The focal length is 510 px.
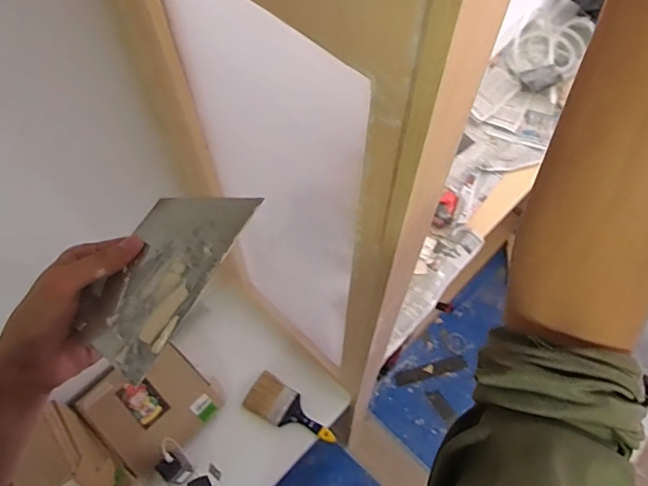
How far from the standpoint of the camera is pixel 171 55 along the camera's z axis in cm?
75.7

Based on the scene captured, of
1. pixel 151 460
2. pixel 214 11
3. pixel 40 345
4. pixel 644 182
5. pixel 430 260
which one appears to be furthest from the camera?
pixel 430 260

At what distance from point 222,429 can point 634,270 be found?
4.209ft

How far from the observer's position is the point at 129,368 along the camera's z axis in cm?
31.0

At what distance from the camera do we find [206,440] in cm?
135.7

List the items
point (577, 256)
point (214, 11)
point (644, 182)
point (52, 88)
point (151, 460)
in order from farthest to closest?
point (151, 460), point (214, 11), point (52, 88), point (577, 256), point (644, 182)

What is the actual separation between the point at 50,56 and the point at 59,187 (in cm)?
22.9

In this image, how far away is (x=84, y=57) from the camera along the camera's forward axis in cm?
87.6

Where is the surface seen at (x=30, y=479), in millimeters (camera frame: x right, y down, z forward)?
(-564, 454, 988)

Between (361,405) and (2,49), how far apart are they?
44.80 inches

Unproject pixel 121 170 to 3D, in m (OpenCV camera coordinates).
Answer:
(-0.399, -0.142, 1.012)

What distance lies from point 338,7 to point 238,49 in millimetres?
677

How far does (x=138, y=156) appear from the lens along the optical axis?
1033 millimetres

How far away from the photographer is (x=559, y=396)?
25.1 centimetres

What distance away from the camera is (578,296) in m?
0.265

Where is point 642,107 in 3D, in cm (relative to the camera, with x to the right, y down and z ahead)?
(13.8, -5.9, 22.3)

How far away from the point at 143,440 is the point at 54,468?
0.271 metres

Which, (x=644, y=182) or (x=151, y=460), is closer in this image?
(x=644, y=182)

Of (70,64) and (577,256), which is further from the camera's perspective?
(70,64)

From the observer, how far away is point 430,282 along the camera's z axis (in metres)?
1.495

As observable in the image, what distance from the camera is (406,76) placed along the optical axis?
39.9cm

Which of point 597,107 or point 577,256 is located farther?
point 577,256

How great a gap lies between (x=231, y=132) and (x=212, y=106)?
6.6 centimetres
